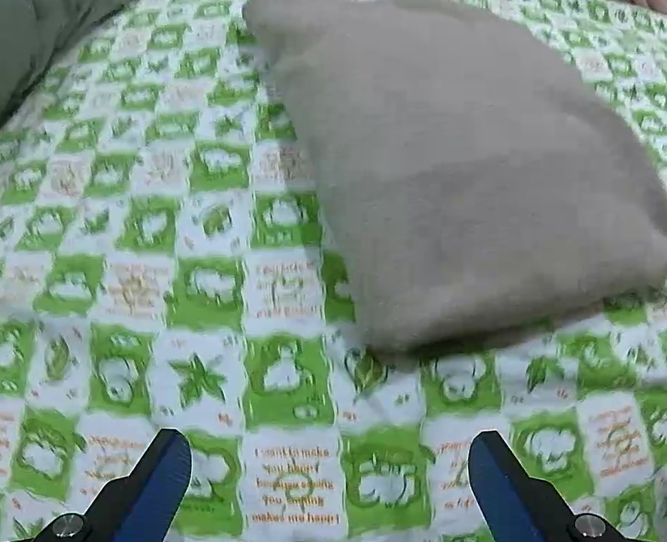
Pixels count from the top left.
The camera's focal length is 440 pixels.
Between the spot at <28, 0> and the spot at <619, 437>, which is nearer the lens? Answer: The spot at <619, 437>.
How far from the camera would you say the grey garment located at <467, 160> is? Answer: It's roughly 7.9 inches from the lens.
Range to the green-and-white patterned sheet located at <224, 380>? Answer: Close to 7.4 inches.
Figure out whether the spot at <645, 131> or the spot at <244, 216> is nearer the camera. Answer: The spot at <244, 216> is nearer the lens.
